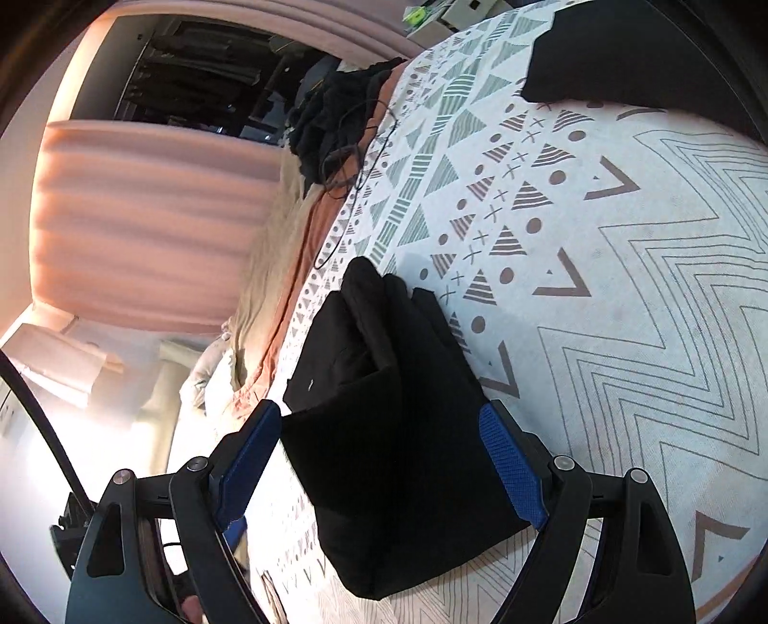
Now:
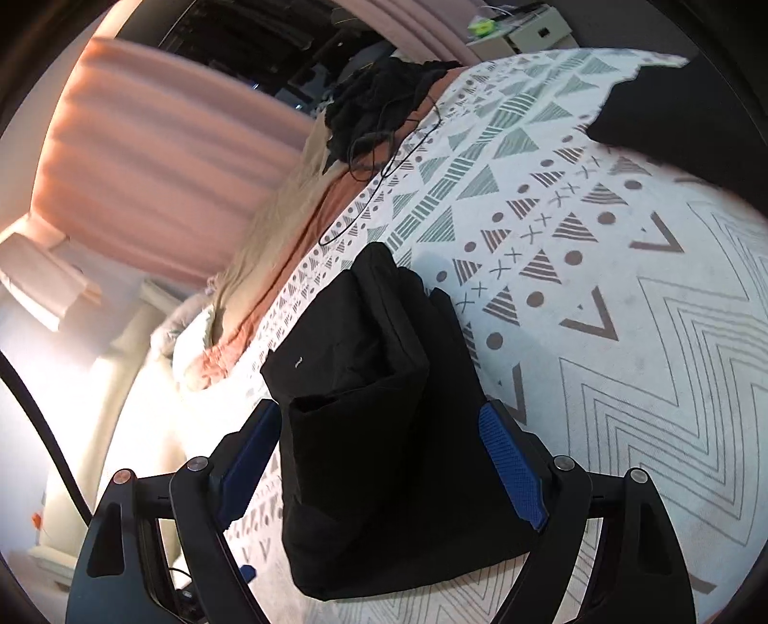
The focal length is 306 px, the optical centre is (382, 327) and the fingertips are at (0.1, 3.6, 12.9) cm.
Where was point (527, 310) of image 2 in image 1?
[501, 288]
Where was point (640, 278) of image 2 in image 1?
[602, 228]
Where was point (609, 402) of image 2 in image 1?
[593, 359]
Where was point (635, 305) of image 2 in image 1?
[602, 256]
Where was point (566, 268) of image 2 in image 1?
[529, 237]
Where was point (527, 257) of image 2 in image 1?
[493, 236]
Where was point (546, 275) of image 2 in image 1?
[512, 250]
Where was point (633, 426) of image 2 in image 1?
[622, 378]
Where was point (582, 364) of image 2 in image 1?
[561, 327]
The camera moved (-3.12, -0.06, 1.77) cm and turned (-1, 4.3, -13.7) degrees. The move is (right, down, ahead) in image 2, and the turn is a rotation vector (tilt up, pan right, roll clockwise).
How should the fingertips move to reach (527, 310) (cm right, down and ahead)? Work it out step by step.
Same point in image 1: (501, 288)
Lens distortion: too large to triangulate
Depth by eye ≈ 22.8 cm
Right of the camera ≈ 11.8 cm
Down from the camera ≈ -1.4 cm
Offset = (right, down, depth) - fingertips = (11.8, -1.4, 22.8) - (0.1, 3.6, 12.9) = (11.7, -5.0, 9.9) cm
Would closing now pinch that exact spot? no
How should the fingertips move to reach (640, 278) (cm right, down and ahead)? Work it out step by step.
Same point in image 1: (602, 228)
Lens distortion: too large to triangulate
Depth by eye ≈ 15.6 cm
Right of the camera ≈ 18.4 cm
Down from the camera ≈ -3.4 cm
Offset = (right, down, depth) - fingertips = (18.4, -3.4, 15.6) - (0.1, 3.6, 12.9) = (18.3, -7.0, 2.7) cm
Would closing now pinch that exact spot? no
